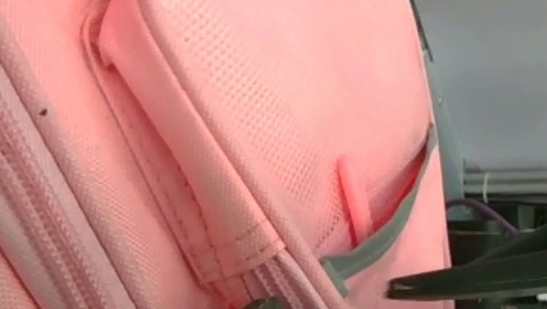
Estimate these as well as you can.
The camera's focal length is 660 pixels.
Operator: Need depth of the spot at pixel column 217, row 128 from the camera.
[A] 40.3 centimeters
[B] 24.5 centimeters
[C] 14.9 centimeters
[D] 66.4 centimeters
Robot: [C]
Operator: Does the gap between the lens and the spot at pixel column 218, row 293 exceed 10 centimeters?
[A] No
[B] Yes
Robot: [B]
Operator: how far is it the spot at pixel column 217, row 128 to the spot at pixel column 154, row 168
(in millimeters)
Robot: 16 millimeters
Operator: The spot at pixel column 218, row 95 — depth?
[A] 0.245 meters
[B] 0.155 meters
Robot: [B]
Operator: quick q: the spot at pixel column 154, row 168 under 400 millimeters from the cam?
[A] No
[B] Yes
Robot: [B]
